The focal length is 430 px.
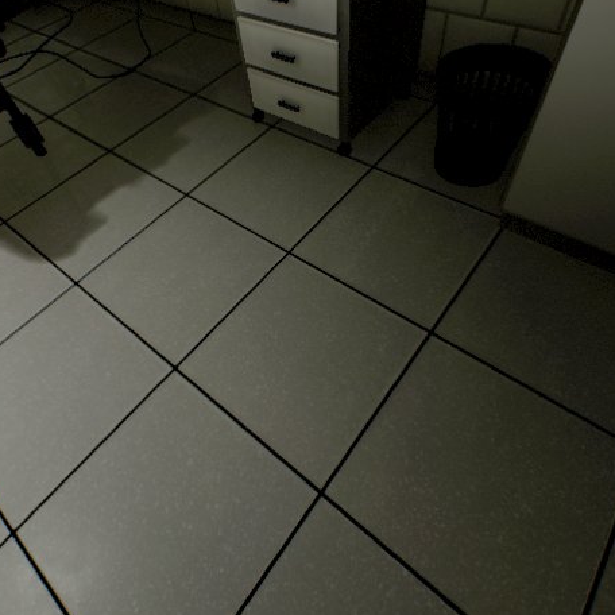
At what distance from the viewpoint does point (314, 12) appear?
1212 millimetres

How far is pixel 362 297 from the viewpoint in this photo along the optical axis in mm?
1283

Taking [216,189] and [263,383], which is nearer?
[263,383]

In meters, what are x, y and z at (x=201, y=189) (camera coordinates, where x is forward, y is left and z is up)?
(1.59, 0.41, 0.46)

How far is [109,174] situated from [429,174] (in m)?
1.25

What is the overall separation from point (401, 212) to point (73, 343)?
43.9 inches

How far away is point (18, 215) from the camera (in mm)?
1582

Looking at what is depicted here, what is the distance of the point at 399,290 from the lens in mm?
1287

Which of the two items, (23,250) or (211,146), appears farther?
(211,146)

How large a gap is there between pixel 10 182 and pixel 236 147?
3.15 feet

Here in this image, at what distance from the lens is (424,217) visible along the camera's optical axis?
1434 millimetres

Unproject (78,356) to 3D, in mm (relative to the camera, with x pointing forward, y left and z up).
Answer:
(1237, 667, -137)

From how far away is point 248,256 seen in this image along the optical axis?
1.39 meters

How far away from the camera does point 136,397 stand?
116cm

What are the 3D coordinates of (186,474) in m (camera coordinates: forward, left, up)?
(1.05, 0.29, -0.39)

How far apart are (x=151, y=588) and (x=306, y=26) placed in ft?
5.00

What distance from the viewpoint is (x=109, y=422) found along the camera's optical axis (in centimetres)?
113

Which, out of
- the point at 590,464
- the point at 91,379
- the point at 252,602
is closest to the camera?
the point at 252,602

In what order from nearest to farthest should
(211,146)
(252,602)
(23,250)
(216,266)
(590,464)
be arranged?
(252,602) → (590,464) → (216,266) → (23,250) → (211,146)

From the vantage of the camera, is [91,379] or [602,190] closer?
[602,190]

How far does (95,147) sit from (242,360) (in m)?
1.27

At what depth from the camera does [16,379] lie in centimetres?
121

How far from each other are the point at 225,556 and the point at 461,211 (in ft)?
3.90
